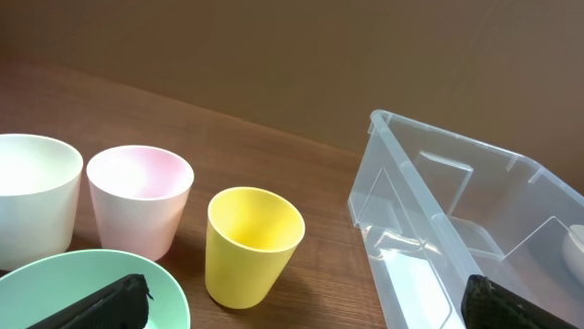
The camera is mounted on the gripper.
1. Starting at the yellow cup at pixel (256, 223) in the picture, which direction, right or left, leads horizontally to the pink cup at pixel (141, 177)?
Left.
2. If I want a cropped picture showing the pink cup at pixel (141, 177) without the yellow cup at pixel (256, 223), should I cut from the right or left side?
Right.
